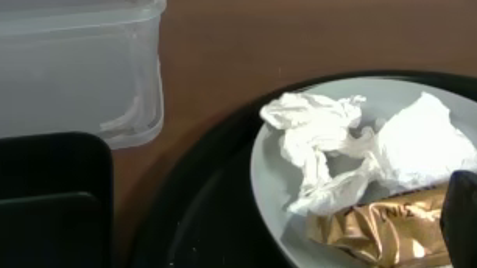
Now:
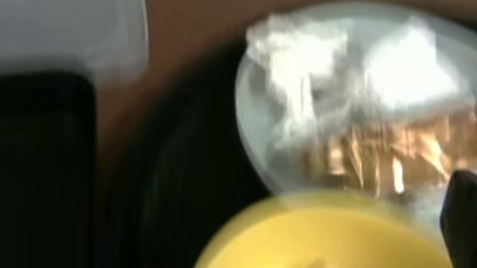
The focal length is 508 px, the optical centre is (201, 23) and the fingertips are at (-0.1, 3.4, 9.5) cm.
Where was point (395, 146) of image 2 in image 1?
[412, 208]
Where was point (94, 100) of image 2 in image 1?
[110, 164]
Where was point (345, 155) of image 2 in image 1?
[361, 218]
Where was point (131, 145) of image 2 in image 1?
[148, 213]
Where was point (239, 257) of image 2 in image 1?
out of view
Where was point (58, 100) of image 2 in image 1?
[74, 163]
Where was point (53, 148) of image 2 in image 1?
[69, 215]
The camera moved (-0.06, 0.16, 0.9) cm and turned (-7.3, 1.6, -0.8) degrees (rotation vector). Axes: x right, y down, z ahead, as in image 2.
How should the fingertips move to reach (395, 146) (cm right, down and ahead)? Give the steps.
Same point in image 1: (412, 208)
Lens distortion: small
Corrected for the turn = (412, 208) rotated by (7.3, -1.6, 0.8) degrees = (386, 139)
Parallax in x = 386 - 395 = -9 px, too small to triangulate
Depth by eye ≈ 25.3 cm
Right of the camera = (x - centre x) × depth / focal length = (395 - 201) × 25.3 / 508 = 9.7 cm
Down from the camera = (y - centre y) × depth / focal length = (146 - 23) × 25.3 / 508 = 6.1 cm
Offset = (right, down, depth) - fingertips = (9.7, 6.1, 25.3) - (-0.1, 3.4, 9.5) = (9.8, 2.7, 15.8) cm
Would the fingertips close on that exact spot? no
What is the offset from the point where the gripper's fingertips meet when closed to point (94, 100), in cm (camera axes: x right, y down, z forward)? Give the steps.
Same point in image 1: (110, 164)
Lens distortion: small
Corrected for the turn = (110, 164) rotated by (7.3, -1.6, 0.8) degrees = (96, 96)
Parallax in y = 96 - 100 = -4 px, too small to triangulate
Depth by eye ≈ 28.2 cm
Right of the camera = (x - centre x) × depth / focal length = (94 - 201) × 28.2 / 508 = -5.9 cm
Down from the camera = (y - centre y) × depth / focal length = (100 - 23) × 28.2 / 508 = 4.3 cm
Offset = (right, down, depth) - fingertips = (-5.9, 4.3, 28.2) - (-0.1, 3.4, 9.5) = (-5.8, 0.9, 18.7) cm
Would the fingertips close on that exact spot? no
